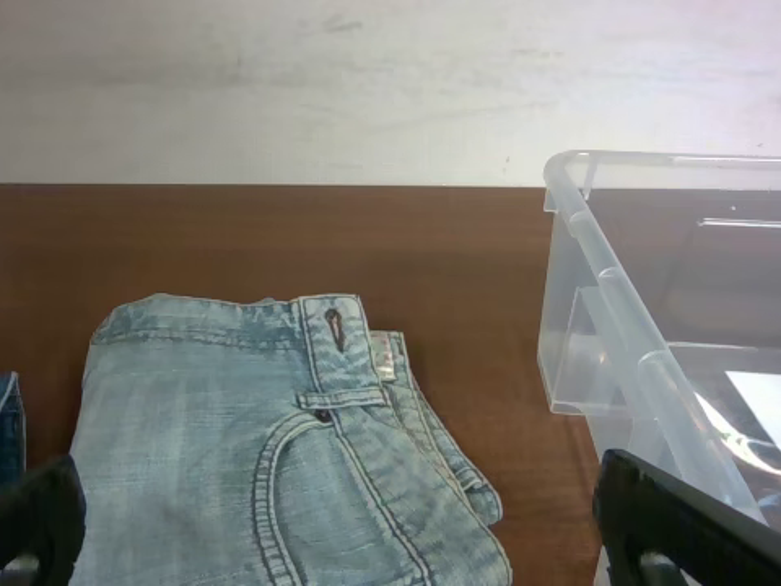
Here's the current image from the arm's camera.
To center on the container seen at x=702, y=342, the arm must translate right.
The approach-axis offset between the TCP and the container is 0.243 m.
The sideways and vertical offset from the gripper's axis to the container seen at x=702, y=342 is 0.250 m to the right and 0.119 m down.
